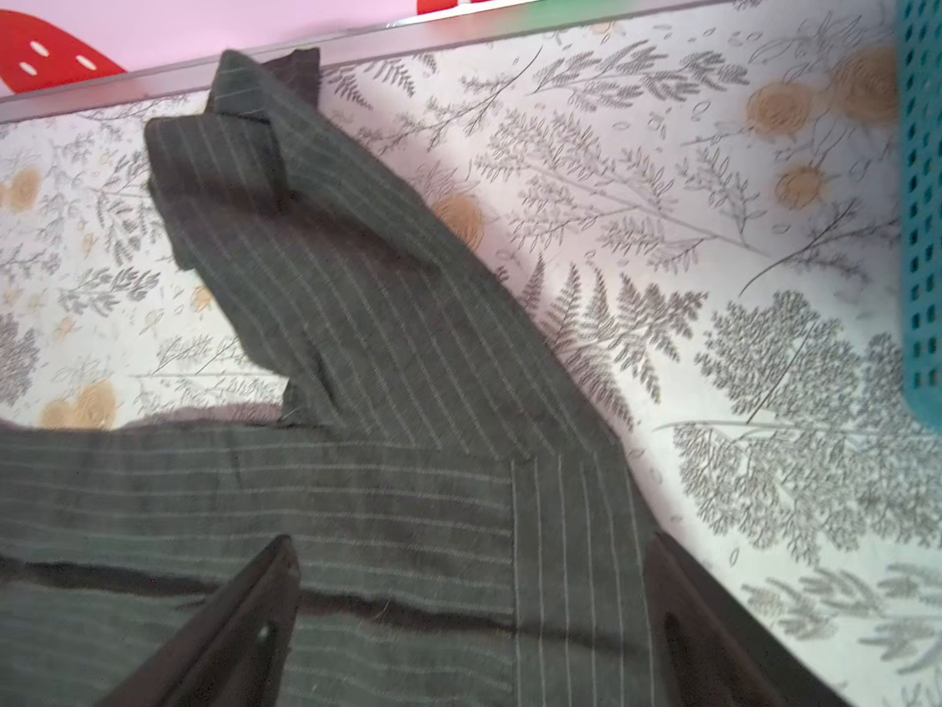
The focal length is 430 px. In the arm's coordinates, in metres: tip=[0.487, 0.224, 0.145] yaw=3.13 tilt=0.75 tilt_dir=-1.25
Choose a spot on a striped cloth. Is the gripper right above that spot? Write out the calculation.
Striped cloth: at (437, 471)
Where the gripper would land: (541, 486)
Offset right in the picture ~ -0.056 m
Offset up in the picture ~ 0.005 m
Picture right, in the arm's axes = (cos(yaw), sin(yaw)) = (cos(3.13), sin(3.13)) = (-1.000, 0.012)
Picture up, in the arm's axes = (-sin(yaw), cos(yaw)) = (-0.012, -1.000)
Move = offset right * picture right + offset up * picture up = -0.056 * (-1.000, 0.012) + 0.005 * (-0.012, -1.000) = (0.056, -0.006) m
Goal = tip + move = (0.487, 0.224) + (0.056, -0.006) = (0.543, 0.218) m
Distance to move = sqrt(0.056**2 + (-0.006)**2) = 0.056 m
Lined up (within 0.02 m)? 0.056 >= 0.02, so no
